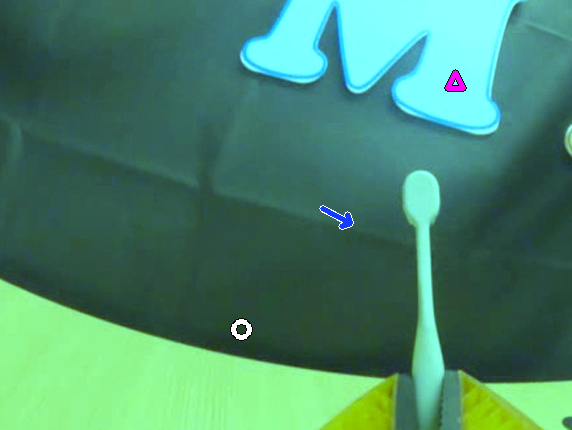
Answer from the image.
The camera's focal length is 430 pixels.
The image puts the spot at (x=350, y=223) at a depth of 60.9 cm.
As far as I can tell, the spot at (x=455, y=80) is 56.3 cm from the camera.
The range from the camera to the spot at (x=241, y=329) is 63.8 cm.
